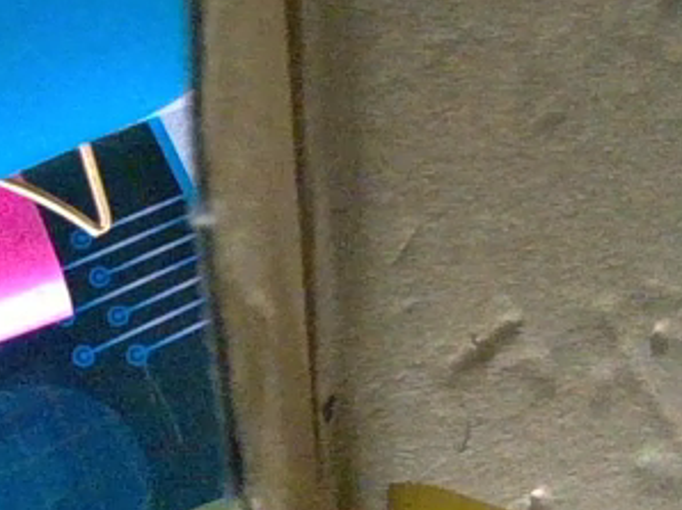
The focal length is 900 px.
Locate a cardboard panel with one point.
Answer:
(628, 51)

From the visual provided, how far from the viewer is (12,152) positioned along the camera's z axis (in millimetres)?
220

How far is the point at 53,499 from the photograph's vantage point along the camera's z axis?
704 millimetres

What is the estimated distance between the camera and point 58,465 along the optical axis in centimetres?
71.1

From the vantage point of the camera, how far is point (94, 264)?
0.758 meters

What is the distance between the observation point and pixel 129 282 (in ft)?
2.502

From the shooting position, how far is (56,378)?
727 millimetres

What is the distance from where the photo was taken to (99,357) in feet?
2.428
